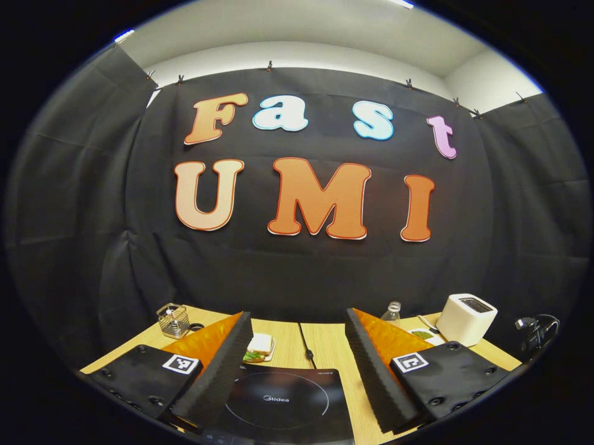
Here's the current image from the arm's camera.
### Depth estimate for the sandwich at pixel column 258, row 348, please.
Options: 43.0 cm | 19.1 cm | 12.7 cm | 28.7 cm
43.0 cm

### Given 140 cm, is the spot at pixel column 211, row 272 nearer the camera than that?
Options: No | Yes
Yes

### At what distance from the camera does the spot at pixel column 347, row 160 appear?
Options: 94.8 cm | 66.7 cm
66.7 cm

### Is the distance from the camera to the spot at pixel column 391, row 354 smaller than the distance from the camera to the spot at pixel column 185, row 128?
Options: Yes | No
Yes

### Find the distance between the spot at pixel column 458, row 183 and the camera.
Options: 44.2 cm | 64.5 cm | 93.9 cm
64.5 cm

### How much distance separates the camera from the spot at pixel column 184, row 298?
Options: 74.0 cm | 113.1 cm | 172.9 cm | 264.3 cm
74.0 cm

### Looking at this photo, what's the depth of the spot at pixel column 271, row 293?
Options: 34.0 cm | 71.3 cm | 149.3 cm | 16.3 cm
71.3 cm

